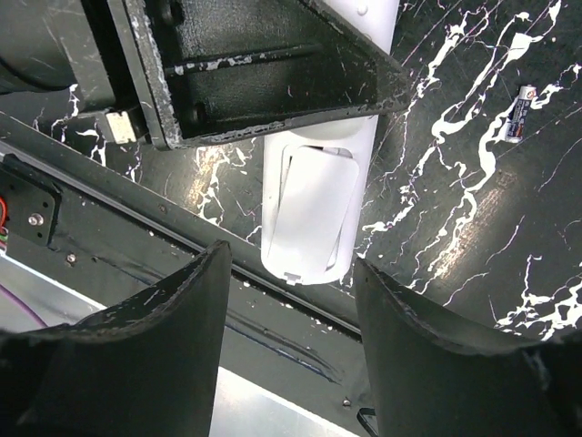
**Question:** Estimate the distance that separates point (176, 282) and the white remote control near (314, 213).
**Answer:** about 6.4 centimetres

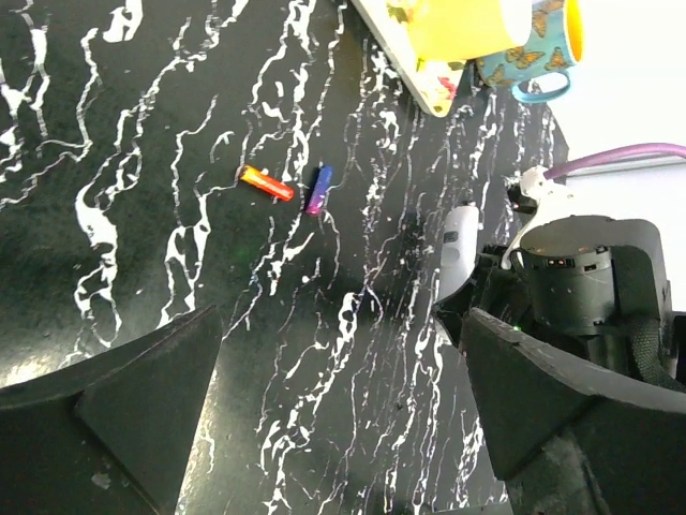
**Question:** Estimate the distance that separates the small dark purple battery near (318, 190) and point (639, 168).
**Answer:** about 83.1 centimetres

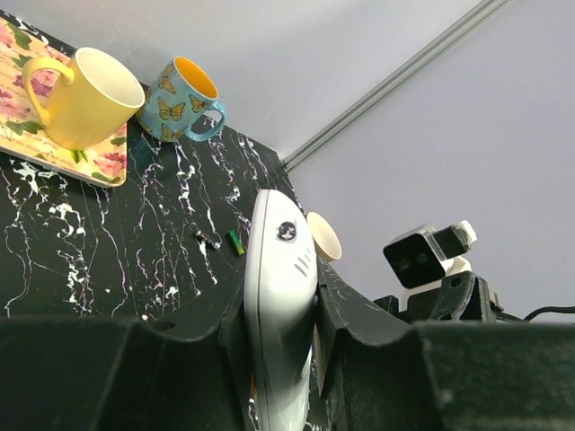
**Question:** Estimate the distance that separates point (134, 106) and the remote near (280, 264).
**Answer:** about 38.0 centimetres

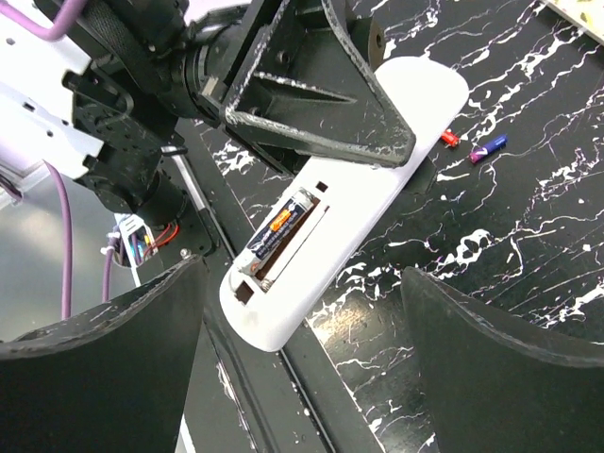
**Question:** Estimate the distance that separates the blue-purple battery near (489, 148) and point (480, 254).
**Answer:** about 12.1 centimetres

